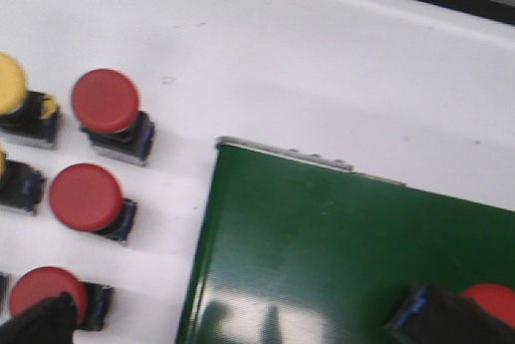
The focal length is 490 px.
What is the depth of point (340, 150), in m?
0.360
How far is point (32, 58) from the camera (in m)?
0.351
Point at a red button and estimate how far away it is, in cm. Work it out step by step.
Position in the image: (106, 99)
Opposite edges: (72, 101), (138, 101)
Size in pixels = 138 - 72 = 66 px
True size ≈ 3.6 cm
Depth = focal length × true size / size in pixels = 490 × 3.6 / 66 = 26.7 cm
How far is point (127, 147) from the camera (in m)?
0.311
